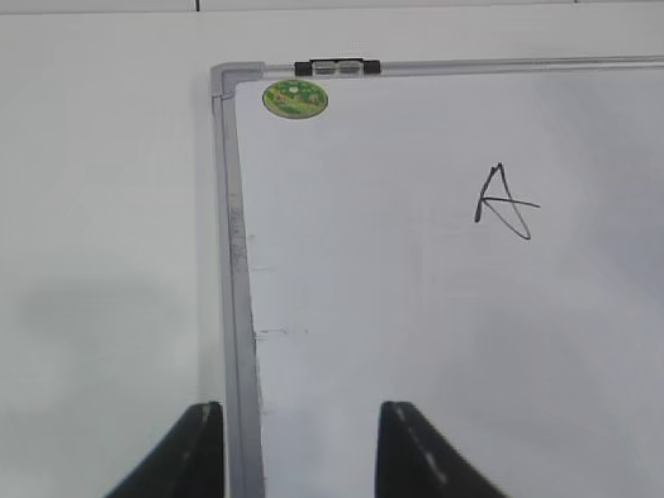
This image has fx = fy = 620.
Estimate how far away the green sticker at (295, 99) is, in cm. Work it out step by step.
Physical size: about 5.5 cm
Endpoints: (262, 99), (327, 99)
Size in pixels = 327 - 262 = 65 px
Distance = focal length * physical size / size in pixels = 620 * 5.5 / 65 = 52.5 cm
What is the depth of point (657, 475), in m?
0.323
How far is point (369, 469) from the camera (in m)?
0.324
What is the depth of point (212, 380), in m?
0.358
